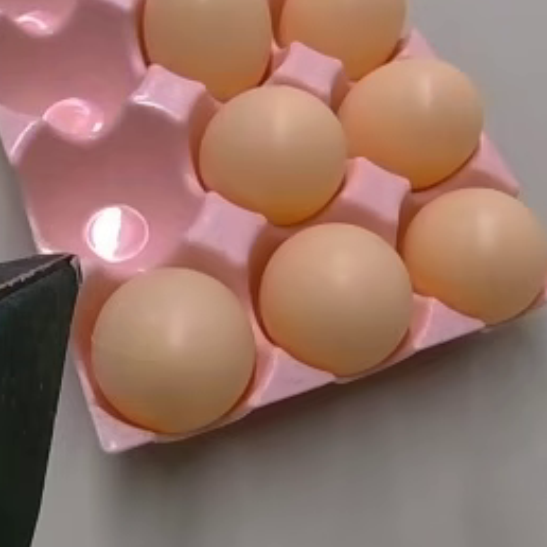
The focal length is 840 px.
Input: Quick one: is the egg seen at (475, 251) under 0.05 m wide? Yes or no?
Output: Yes
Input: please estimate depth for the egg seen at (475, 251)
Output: 0.216 m
